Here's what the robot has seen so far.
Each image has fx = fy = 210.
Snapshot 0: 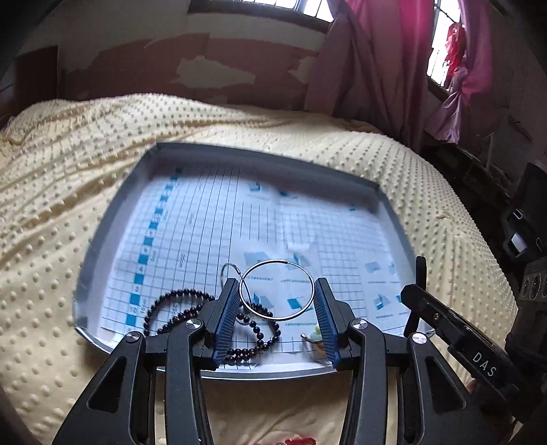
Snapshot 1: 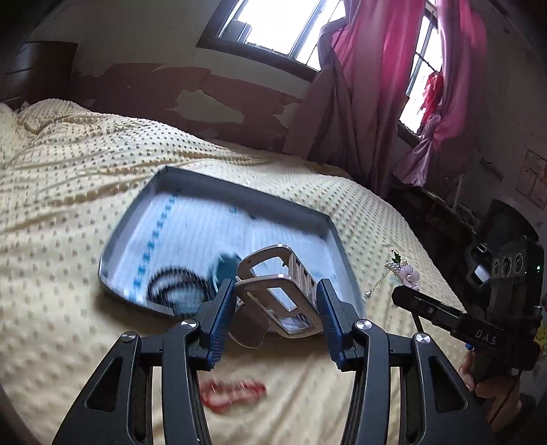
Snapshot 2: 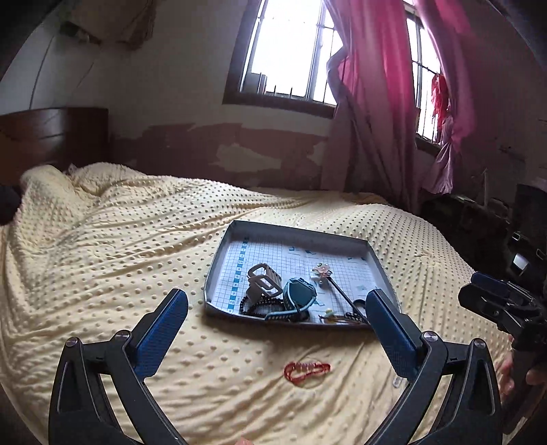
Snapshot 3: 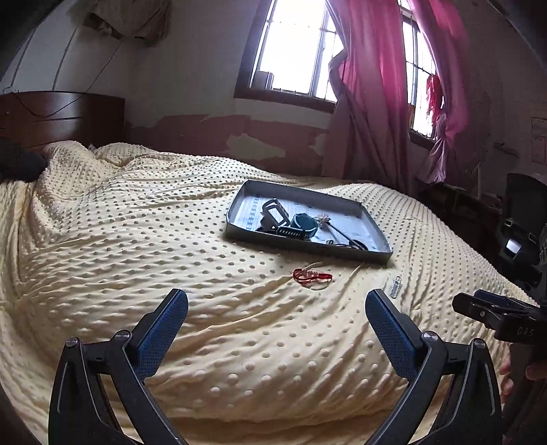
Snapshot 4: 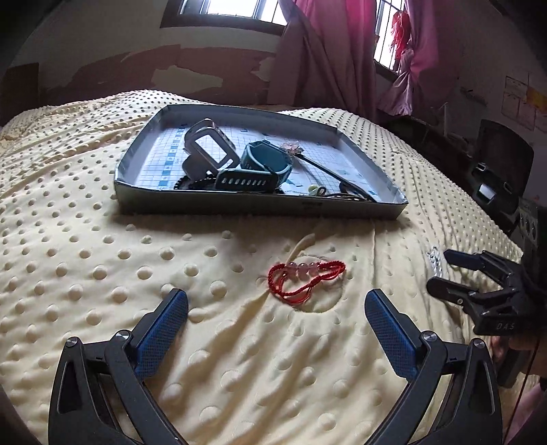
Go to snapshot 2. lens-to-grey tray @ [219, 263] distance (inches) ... 15.1
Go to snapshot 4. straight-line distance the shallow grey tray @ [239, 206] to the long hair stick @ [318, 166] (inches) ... 6.1
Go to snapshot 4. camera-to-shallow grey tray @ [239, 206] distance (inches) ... 6.8
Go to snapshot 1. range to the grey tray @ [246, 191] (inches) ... 14.8
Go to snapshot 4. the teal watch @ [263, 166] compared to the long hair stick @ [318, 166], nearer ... teal watch
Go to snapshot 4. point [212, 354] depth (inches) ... 3.4
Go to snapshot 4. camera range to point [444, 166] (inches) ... 41.9
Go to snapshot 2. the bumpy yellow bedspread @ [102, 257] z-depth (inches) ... 11.9
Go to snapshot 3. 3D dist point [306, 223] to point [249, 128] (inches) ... 40.2
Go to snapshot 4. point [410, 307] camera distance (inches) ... 5.2
